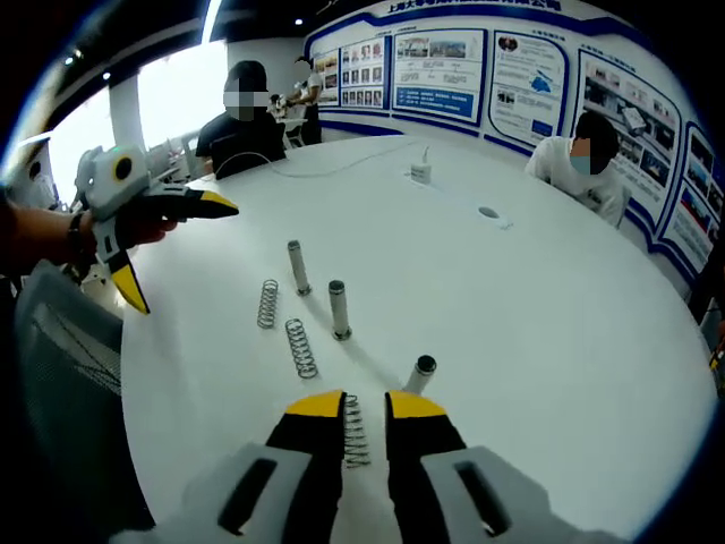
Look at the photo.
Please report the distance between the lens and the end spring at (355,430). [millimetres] 142
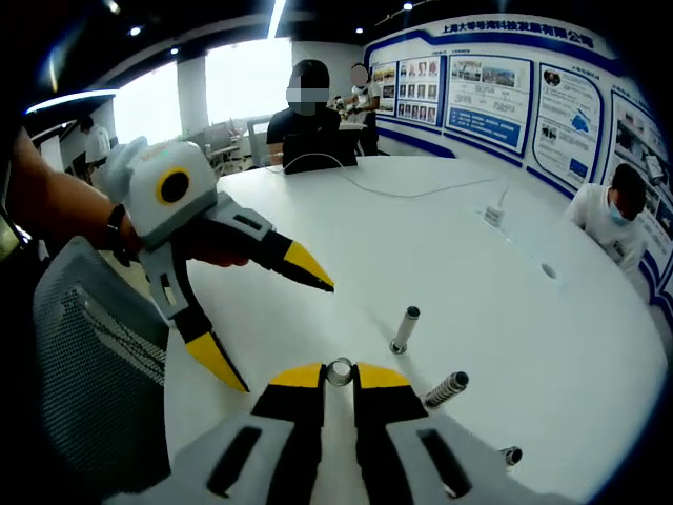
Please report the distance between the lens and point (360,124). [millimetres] 2015
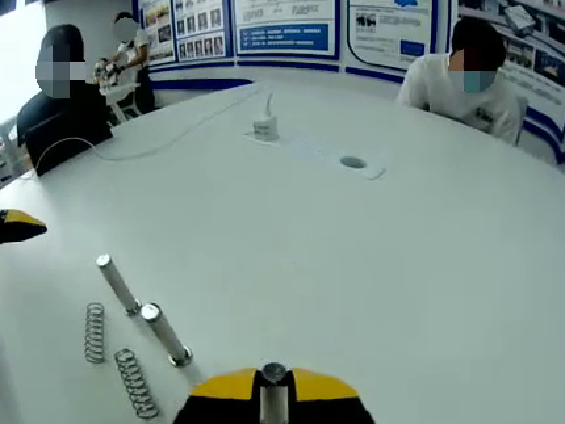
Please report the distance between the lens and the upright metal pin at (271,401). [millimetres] 108
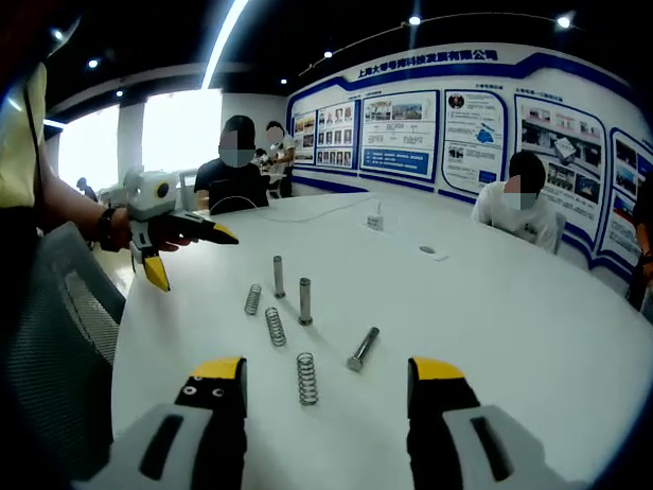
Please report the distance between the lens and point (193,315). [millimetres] 243
